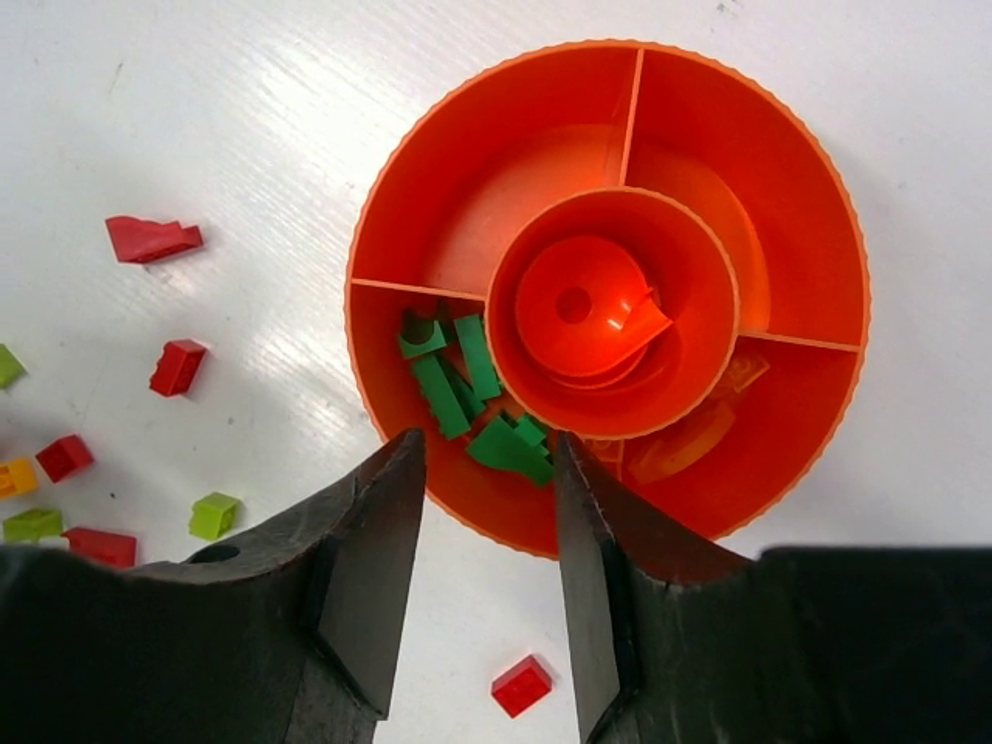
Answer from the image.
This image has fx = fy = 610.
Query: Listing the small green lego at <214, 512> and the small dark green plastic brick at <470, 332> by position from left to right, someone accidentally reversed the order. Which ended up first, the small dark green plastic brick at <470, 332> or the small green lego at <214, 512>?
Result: the small dark green plastic brick
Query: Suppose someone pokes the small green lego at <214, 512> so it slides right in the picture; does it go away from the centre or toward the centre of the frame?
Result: toward the centre
